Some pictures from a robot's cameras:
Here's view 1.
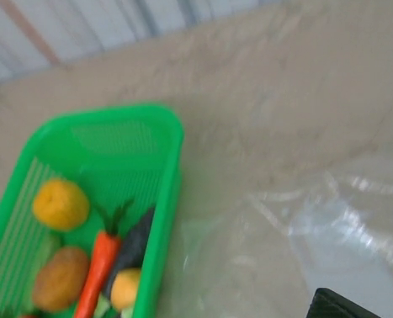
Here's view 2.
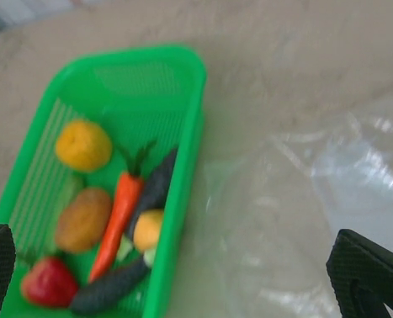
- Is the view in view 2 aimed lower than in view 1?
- Yes
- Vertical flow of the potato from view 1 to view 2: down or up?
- Up
